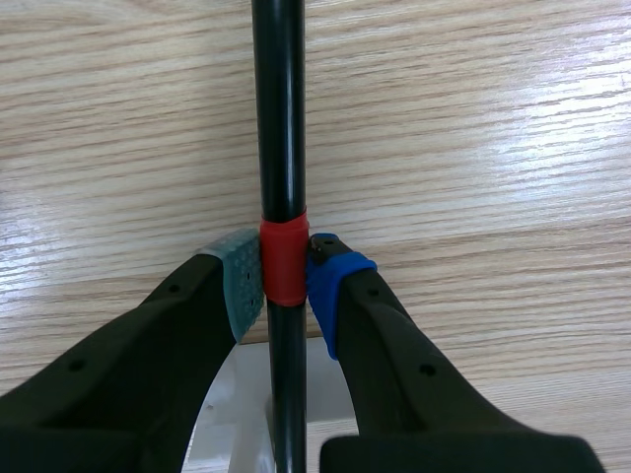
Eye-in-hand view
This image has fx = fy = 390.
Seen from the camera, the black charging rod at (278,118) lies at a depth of 9 cm.
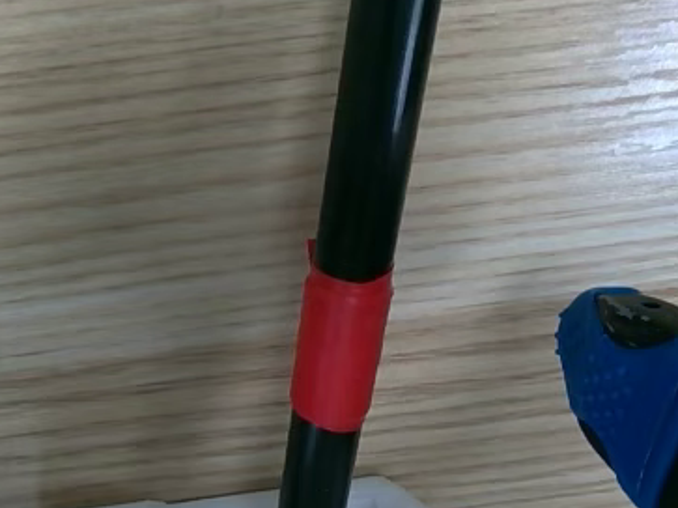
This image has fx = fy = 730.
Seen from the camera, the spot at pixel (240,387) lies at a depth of 15 cm.
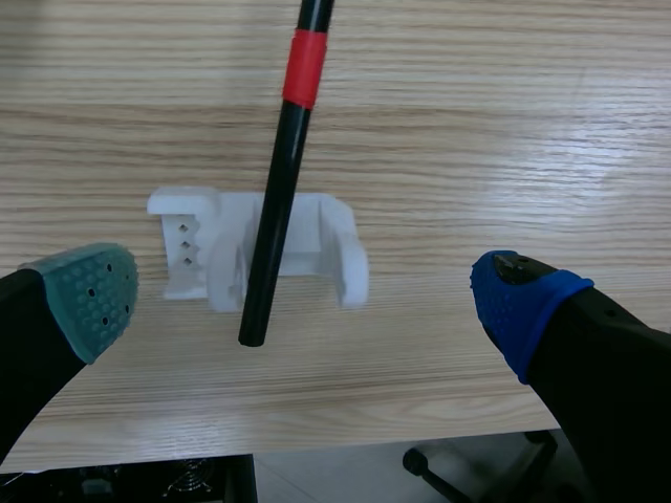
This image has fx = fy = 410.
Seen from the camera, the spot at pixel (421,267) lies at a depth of 22 cm.
